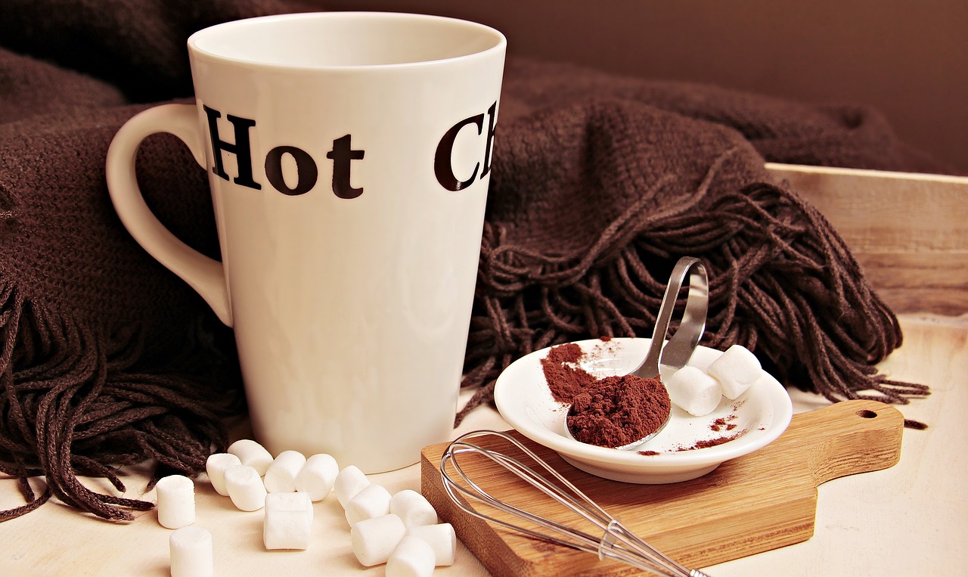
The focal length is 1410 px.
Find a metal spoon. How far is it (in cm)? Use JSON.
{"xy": [681, 334], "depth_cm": 43.5}
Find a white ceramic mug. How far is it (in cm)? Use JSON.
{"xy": [335, 218], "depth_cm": 37.2}
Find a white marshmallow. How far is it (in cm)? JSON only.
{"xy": [736, 370], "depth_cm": 40.3}
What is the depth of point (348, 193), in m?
0.369
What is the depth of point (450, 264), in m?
0.393
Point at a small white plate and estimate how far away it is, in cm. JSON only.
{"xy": [671, 442], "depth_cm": 40.1}
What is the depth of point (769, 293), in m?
0.461
